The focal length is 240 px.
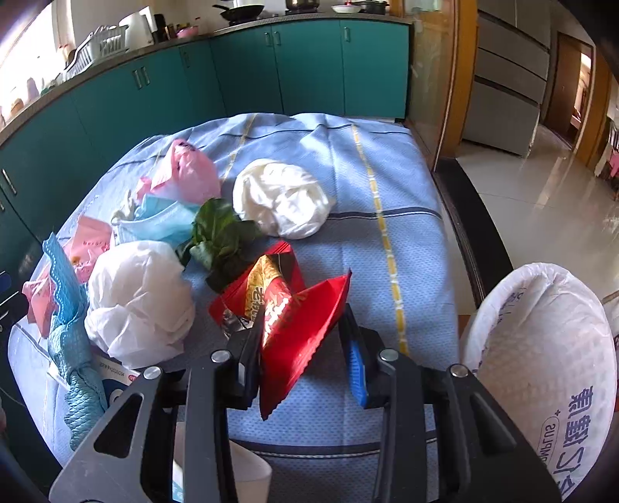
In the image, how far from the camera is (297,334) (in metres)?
0.086

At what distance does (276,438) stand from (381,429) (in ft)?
0.180

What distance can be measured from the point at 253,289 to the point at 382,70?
1.613 meters

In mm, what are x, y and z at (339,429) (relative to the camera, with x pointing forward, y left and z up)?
(96, -17, -91)

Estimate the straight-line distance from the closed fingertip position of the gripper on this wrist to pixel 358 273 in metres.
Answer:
0.047

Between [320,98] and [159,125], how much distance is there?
1021 mm

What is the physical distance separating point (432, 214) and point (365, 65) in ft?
4.864

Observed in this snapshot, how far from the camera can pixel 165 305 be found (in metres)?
0.106

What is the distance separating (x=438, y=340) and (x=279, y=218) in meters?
0.129

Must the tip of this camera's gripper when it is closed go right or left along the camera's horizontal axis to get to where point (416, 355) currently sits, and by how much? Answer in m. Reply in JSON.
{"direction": "right", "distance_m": 0.062}

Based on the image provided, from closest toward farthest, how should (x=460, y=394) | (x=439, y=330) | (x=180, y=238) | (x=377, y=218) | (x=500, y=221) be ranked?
(x=460, y=394) < (x=439, y=330) < (x=180, y=238) < (x=377, y=218) < (x=500, y=221)

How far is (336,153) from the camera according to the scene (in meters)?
0.244

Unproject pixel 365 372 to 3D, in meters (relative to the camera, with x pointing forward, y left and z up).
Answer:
(0.069, -0.019, -0.039)

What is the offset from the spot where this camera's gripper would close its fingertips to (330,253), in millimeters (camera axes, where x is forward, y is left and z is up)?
(37, -16, 35)

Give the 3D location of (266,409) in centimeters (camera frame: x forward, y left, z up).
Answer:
(7.6, 1.5, -6.1)

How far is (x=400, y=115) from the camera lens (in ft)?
4.459

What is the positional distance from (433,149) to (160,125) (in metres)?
1.341

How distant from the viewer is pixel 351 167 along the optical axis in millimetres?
225

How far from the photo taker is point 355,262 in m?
0.159

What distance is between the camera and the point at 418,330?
0.125 metres

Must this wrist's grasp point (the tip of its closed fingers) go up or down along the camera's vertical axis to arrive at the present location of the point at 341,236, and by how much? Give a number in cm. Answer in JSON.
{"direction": "up", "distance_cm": 4.7}

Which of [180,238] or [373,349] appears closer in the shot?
[373,349]

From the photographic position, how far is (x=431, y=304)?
0.436 ft

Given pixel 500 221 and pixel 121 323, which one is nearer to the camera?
pixel 121 323

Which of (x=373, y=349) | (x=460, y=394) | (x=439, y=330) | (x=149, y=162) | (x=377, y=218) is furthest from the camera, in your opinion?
(x=149, y=162)

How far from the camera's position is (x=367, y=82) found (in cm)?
120.9

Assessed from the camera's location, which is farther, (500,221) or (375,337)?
(500,221)
